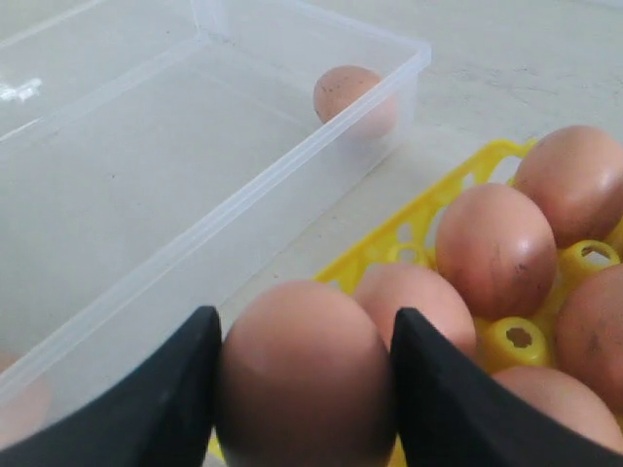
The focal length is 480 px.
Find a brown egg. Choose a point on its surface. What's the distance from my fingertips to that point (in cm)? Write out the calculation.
Where the fingertips would meet: at (307, 340), depth: about 12.0 cm
Brown egg: at (306, 383), depth: about 8.8 cm
Ahead = object depth - fingertip depth = 8.8 - 12.0 = -3.2 cm
Right of the fingertips: about 0.0 cm
Down from the fingertips: about -0.1 cm
Distance = sqrt(ahead^2 + right^2 + down^2) = sqrt((-3.2)^2 + 0.0^2 + (-0.1)^2) = 3.2 cm
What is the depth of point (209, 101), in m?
0.365
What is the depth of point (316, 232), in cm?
26.4
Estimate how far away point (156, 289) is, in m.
0.199
